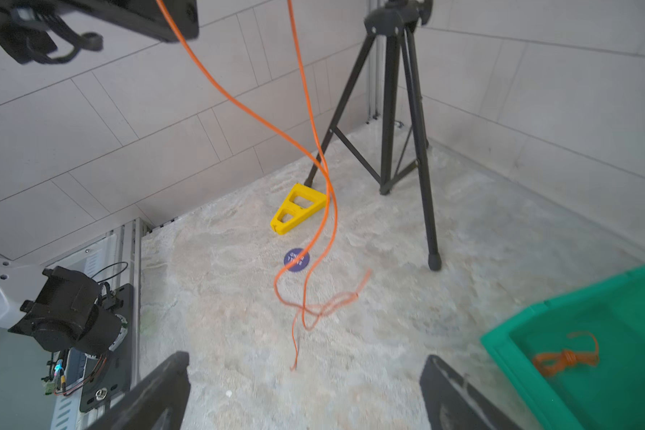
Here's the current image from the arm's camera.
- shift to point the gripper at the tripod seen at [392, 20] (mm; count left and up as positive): -105, 163
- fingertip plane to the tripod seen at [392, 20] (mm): 295
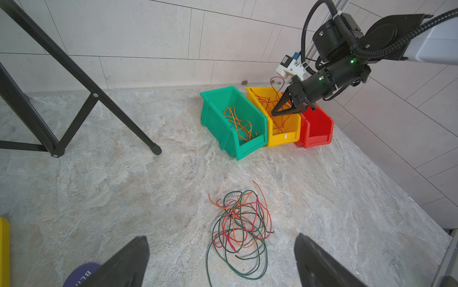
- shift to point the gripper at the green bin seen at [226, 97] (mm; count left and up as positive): -11, 6
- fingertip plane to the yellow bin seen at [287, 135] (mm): 359
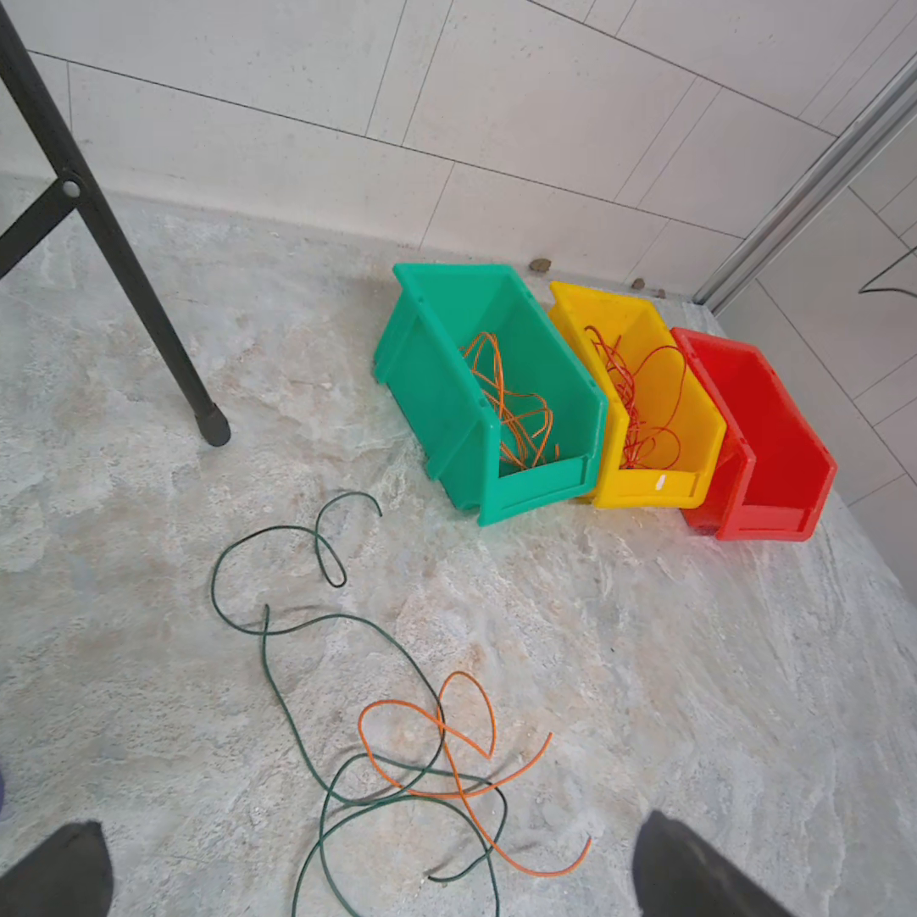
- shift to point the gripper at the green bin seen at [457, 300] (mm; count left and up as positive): -65, 29
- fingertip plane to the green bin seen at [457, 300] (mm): 413
